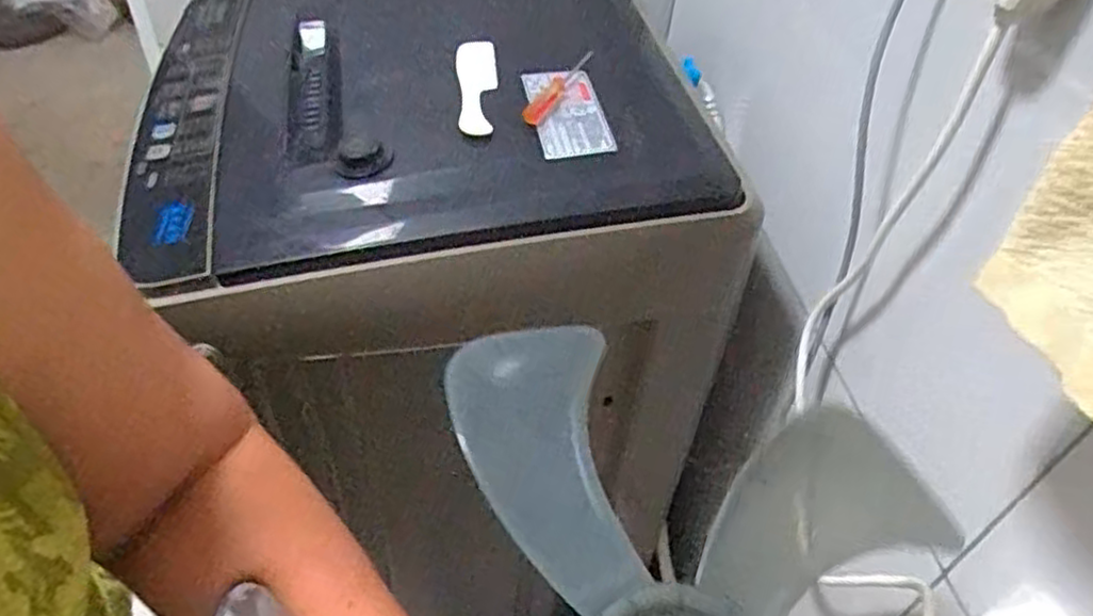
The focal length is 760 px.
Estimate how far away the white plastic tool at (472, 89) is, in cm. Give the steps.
Edges: (475, 41), (479, 137)
True size across the line of sight ≈ 8.7 cm
Size in pixels = √((479 - 475)² + (137 - 41)²) = 96 px
Depth = focal length · true size / size in pixels = 760 · 8.7 / 96 = 68.9 cm
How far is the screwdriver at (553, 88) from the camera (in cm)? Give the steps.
Edges: (524, 121), (593, 53)
True size across the line of sight ≈ 8.8 cm
Size in pixels = √((593 - 524)² + (121 - 53)²) = 97 px
Depth = focal length · true size / size in pixels = 760 · 8.8 / 97 = 68.9 cm
